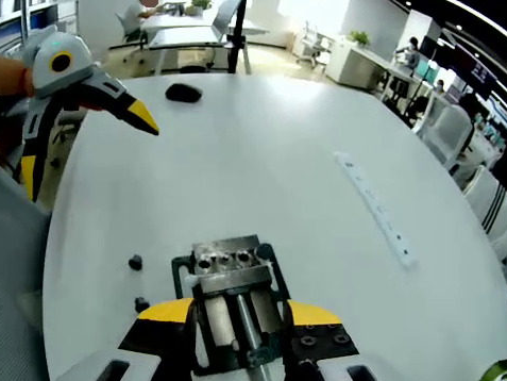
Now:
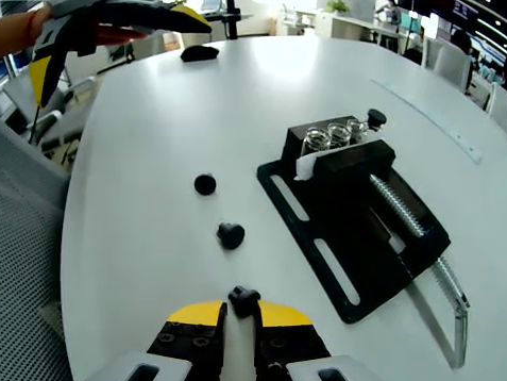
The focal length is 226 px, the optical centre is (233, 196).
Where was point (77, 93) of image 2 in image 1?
hidden
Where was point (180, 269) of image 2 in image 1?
[111, 314]
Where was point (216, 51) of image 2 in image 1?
[199, 94]
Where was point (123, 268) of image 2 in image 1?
[81, 303]
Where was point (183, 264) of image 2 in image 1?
[113, 311]
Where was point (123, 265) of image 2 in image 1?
[81, 301]
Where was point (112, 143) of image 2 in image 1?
[84, 192]
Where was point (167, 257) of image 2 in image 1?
[106, 304]
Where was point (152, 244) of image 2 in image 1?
[99, 293]
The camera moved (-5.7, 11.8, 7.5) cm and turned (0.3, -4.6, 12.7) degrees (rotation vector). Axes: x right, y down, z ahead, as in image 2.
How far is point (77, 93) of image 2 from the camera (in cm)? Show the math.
Same point in image 1: hidden, so can't triangulate
Depth by eye ≈ 255.0 cm
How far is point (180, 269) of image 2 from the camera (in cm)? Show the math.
Same point in image 1: (111, 314)
Lens distortion: too large to triangulate
Depth by eye ≈ 15.0 cm
